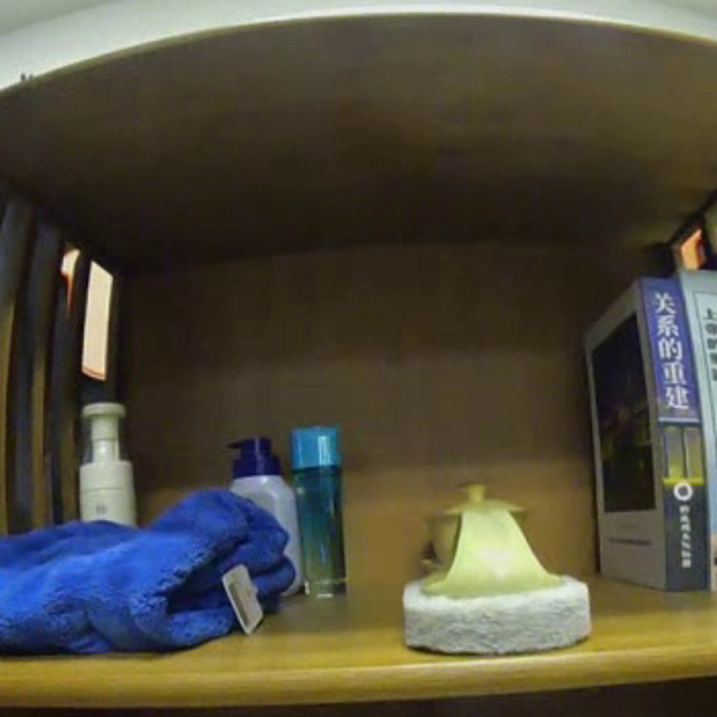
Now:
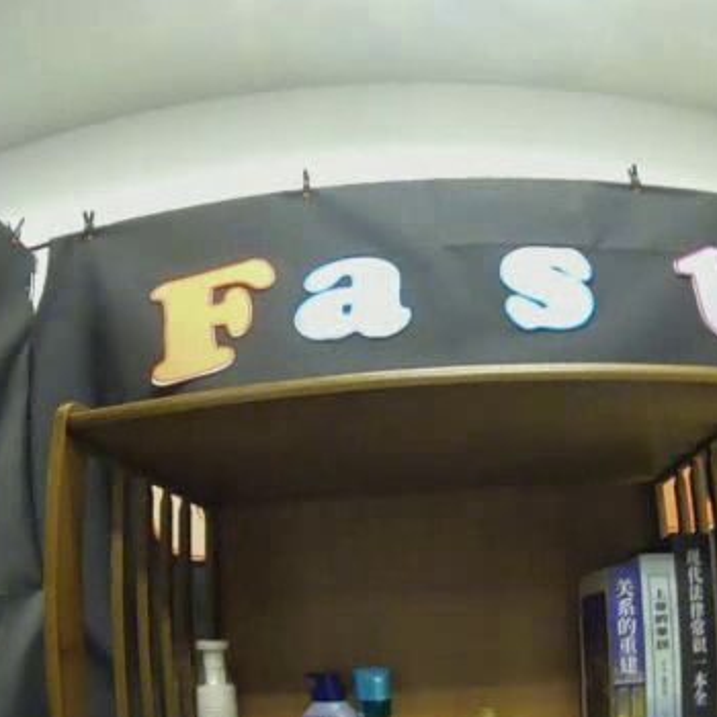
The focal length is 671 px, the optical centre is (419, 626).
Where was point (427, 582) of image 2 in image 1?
[387, 342]
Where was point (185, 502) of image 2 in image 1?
[86, 257]
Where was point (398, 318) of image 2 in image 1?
hidden
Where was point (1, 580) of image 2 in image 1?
out of view
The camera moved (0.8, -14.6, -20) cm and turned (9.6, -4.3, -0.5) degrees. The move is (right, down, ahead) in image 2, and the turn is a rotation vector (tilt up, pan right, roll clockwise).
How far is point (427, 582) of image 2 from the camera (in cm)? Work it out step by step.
In image 1: (387, 342)
Lens distortion: too large to triangulate
Depth by eye ≈ 83.4 cm
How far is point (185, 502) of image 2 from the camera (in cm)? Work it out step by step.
In image 1: (86, 257)
Lens distortion: too large to triangulate
Depth by eye ≈ 76.2 cm
